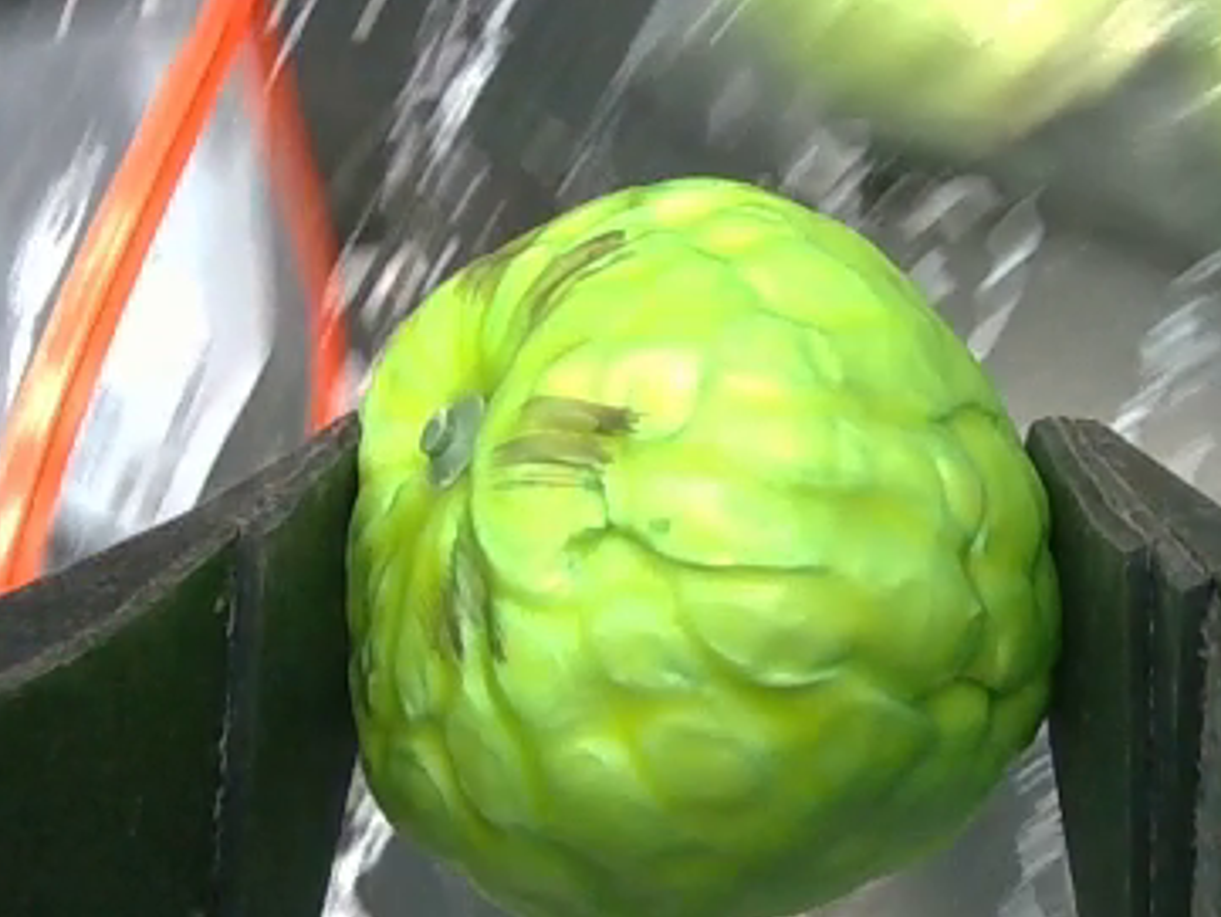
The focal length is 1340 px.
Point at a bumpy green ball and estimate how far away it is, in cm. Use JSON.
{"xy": [701, 604], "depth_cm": 10.1}
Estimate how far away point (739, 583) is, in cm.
10.2
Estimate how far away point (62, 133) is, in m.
0.363
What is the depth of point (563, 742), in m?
0.101
